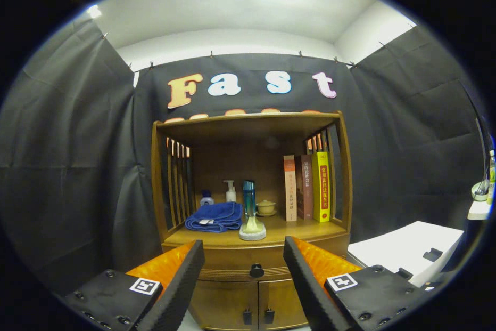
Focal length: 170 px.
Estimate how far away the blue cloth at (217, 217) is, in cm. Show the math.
Real size ≈ 21.8 cm
Edges: (185, 221), (241, 215)
Size in pixels = √((241 - 185)² + (221 - 215)²) = 56 px
Distance = focal length × real size / size in pixels = 170 × 21.8 / 56 = 66.2 cm
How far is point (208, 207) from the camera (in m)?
0.741
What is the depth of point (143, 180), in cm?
126.6
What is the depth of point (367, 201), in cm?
117.9
